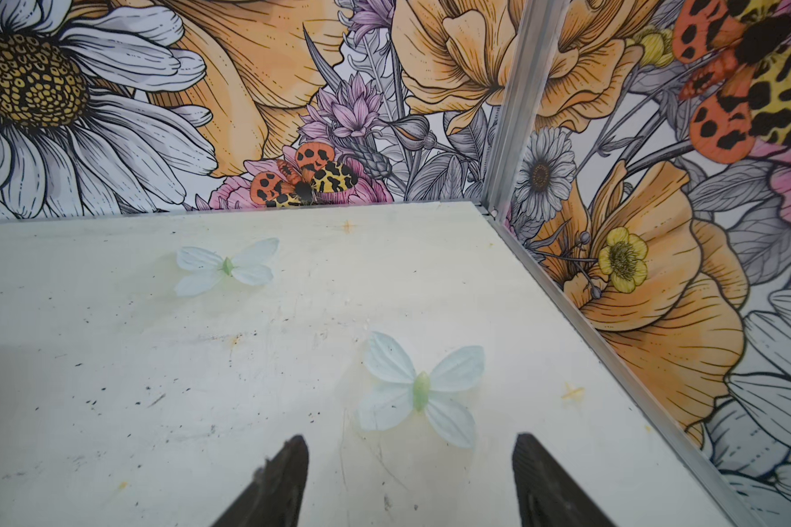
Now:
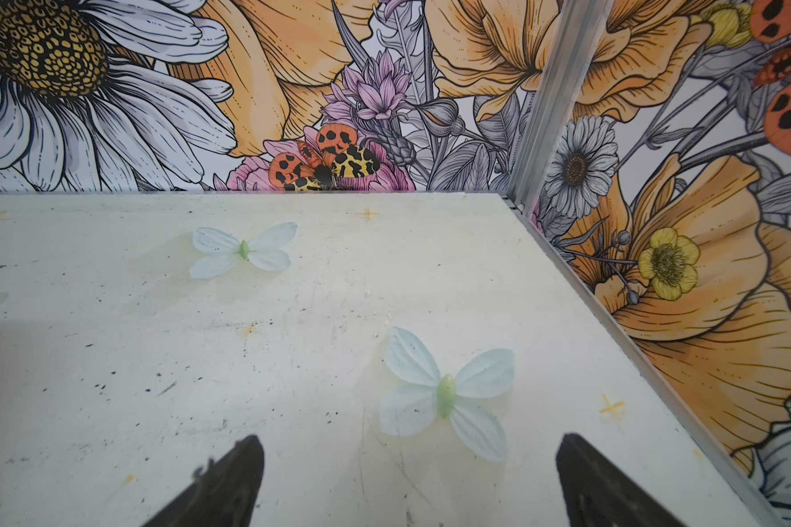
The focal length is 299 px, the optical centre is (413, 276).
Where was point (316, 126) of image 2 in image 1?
[294, 146]
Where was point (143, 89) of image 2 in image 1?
[124, 117]
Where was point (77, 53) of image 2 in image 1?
[58, 86]
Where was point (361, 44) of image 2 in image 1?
[334, 68]
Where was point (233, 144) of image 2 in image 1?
[214, 165]
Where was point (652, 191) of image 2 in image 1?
[606, 195]
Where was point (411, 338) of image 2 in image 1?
[389, 340]
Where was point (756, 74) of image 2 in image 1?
[680, 90]
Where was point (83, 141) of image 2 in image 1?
[64, 169]
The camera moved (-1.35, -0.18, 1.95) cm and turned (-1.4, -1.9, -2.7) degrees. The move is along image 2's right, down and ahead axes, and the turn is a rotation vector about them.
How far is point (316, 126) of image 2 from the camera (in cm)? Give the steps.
Match in image 1: (294, 146)
Lens distortion: small, but non-square pixels can throw off triangulation
Depth ≈ 39.0 cm
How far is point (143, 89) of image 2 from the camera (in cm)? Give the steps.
Match in image 1: (124, 117)
Lens distortion: small, but non-square pixels can throw off triangulation
Depth ≈ 33.4 cm
